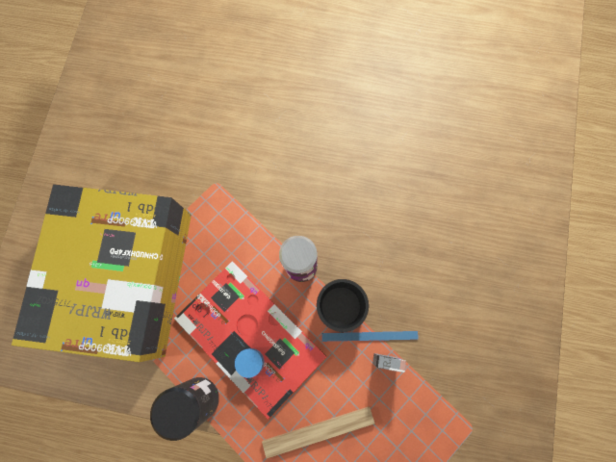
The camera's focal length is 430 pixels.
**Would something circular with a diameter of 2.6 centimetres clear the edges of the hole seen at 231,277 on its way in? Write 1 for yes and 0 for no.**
0

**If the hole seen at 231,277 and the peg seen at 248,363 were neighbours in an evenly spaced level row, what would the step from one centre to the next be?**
approximately 13.9 centimetres

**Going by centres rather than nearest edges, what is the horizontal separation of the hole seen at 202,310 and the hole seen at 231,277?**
approximately 7.0 centimetres

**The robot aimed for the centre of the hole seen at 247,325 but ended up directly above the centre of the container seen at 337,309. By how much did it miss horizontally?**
approximately 15.5 centimetres

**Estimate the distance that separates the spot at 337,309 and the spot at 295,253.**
approximately 16.1 centimetres

